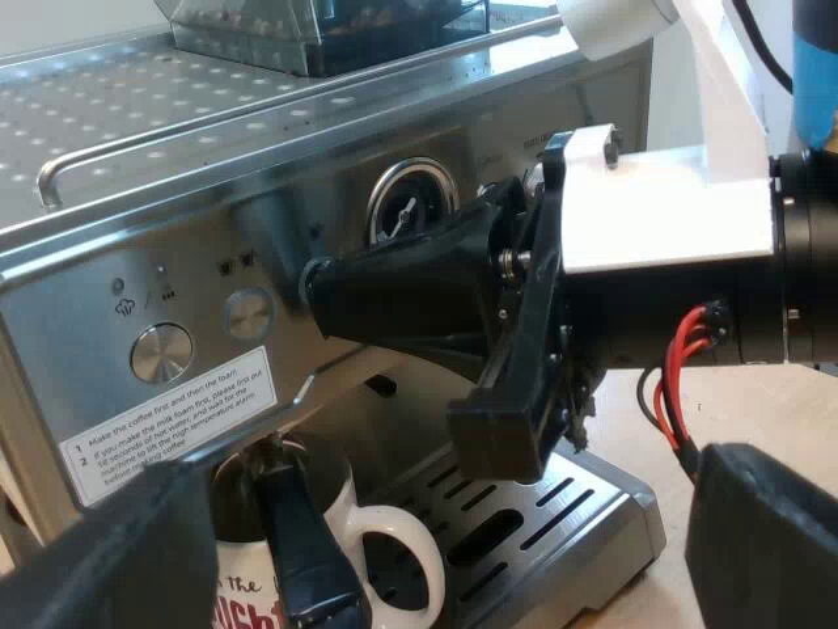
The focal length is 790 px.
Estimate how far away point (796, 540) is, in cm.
9.0
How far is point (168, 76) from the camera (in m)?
0.341
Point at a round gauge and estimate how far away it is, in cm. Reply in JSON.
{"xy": [411, 197], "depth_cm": 29.3}
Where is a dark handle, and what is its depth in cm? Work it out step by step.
Pixel: (321, 592)
Edge pixels: (275, 569), (334, 539)
Size in pixels = √((334 - 275)² + (569 - 539)²) = 66 px
Real size ≈ 2.2 cm
Depth = focal length · real size / size in pixels = 790 · 2.2 / 66 = 26.3 cm
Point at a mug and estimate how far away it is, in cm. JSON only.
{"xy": [249, 602], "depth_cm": 35.5}
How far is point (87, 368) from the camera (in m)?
0.226
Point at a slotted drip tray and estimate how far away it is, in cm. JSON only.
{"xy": [578, 530], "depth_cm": 46.1}
